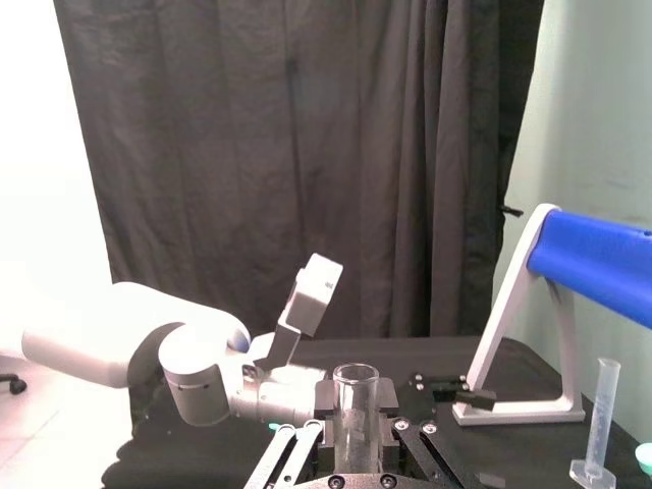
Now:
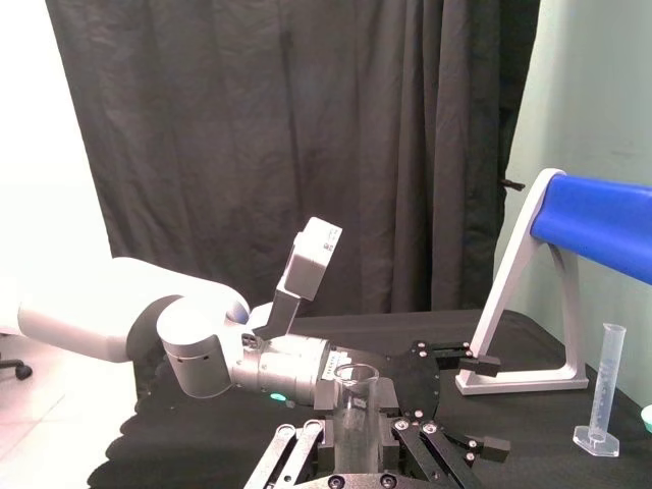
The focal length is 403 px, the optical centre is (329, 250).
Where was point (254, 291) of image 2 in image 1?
[253, 312]
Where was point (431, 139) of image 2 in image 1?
[431, 165]
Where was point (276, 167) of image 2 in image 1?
[278, 188]
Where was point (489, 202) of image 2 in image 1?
[488, 228]
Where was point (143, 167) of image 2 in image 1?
[147, 185]
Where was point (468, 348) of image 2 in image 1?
[464, 382]
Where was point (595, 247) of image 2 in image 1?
[589, 284]
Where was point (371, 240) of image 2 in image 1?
[371, 263]
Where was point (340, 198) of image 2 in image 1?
[341, 220]
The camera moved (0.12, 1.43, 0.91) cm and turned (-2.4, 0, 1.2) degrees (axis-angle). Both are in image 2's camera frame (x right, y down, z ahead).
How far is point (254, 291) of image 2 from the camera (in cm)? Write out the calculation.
Match in image 1: (253, 312)
Lens distortion: small
With the camera's turn undone = (253, 312) rotated by (2.4, 0, -1.2) degrees = (255, 296)
Disparity in y = 296 − 291 = 5 px, too small to triangulate
Depth ≈ 128.5 cm
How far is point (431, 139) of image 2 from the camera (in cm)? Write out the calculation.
Match in image 1: (431, 165)
Lens distortion: small
With the camera's turn undone = (431, 165) rotated by (2.4, 0, -1.2) degrees = (430, 145)
Disparity in y = 145 − 139 = 6 px, too small to triangulate
Depth ≈ 89.7 cm
